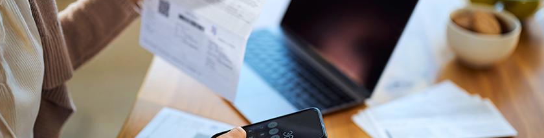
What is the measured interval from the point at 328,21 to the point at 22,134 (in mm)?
586

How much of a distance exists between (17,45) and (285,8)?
0.67 m

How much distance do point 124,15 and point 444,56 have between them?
60 cm

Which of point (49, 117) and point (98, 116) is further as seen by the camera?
point (98, 116)

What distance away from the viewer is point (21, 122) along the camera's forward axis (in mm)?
984

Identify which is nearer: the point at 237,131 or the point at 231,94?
the point at 237,131

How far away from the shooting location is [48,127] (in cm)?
120

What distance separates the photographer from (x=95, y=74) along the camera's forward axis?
224 cm

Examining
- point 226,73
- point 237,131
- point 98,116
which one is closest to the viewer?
point 237,131

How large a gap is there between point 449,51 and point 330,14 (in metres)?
0.25

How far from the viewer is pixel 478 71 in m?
1.41

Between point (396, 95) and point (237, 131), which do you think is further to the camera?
point (396, 95)

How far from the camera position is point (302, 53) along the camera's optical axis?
1.41 m

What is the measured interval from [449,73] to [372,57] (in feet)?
0.64

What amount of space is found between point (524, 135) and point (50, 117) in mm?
726

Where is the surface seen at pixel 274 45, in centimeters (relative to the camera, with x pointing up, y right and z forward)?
(4, 0, 144)

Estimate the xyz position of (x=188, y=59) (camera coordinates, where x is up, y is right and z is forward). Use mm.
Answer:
(14, -130, 1202)

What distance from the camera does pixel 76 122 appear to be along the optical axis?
6.83 feet

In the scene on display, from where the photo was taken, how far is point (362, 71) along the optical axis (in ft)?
4.22

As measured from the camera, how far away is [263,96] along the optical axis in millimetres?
1278

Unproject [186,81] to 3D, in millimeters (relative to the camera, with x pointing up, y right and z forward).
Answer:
(-21, -143, 1286)

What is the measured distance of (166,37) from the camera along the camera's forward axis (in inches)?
47.8

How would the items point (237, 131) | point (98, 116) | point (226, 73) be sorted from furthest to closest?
point (98, 116), point (226, 73), point (237, 131)
